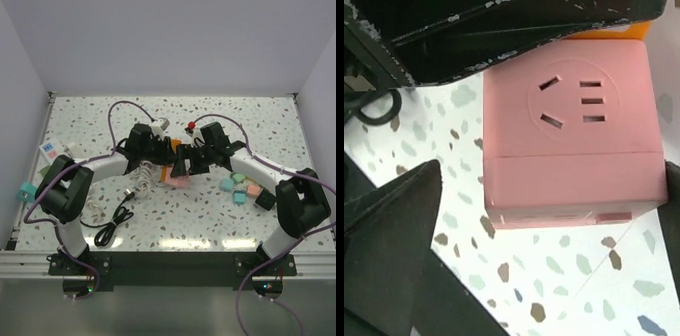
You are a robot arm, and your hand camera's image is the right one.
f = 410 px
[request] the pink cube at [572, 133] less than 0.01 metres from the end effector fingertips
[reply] nope
